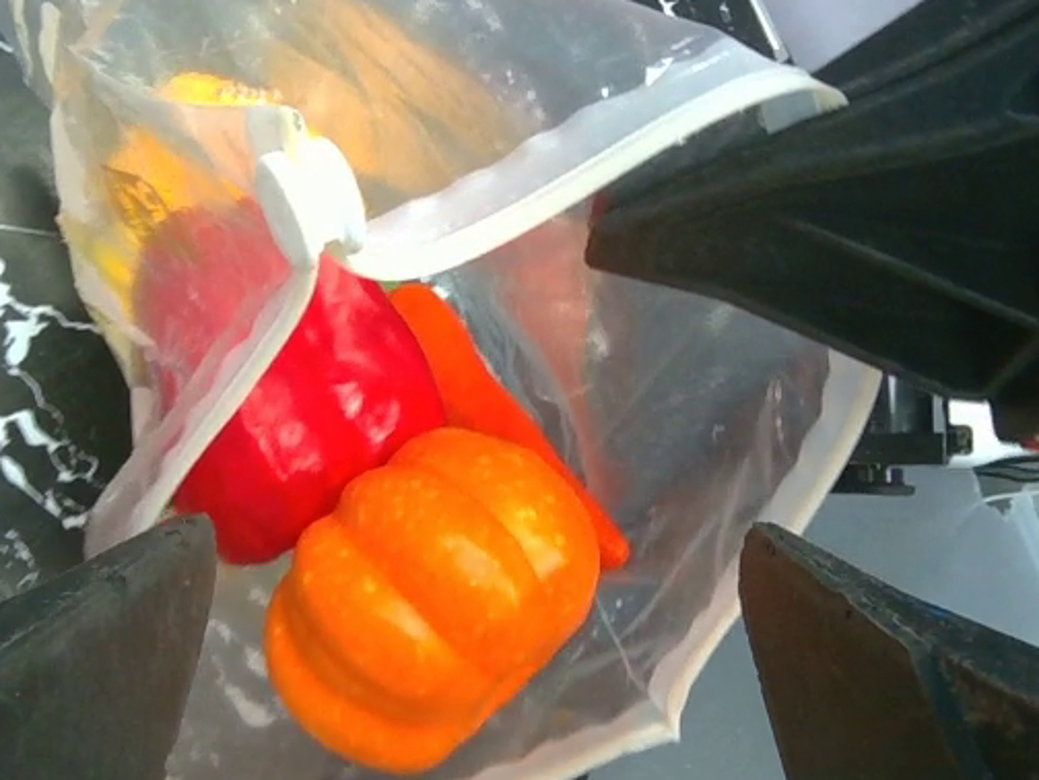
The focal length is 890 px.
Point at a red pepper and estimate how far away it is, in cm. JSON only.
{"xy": [341, 401], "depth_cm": 20.2}
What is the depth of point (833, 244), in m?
0.15
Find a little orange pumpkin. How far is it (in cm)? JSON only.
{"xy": [433, 597], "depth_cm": 17.9}
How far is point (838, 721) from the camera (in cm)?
10.7
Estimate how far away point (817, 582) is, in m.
0.11
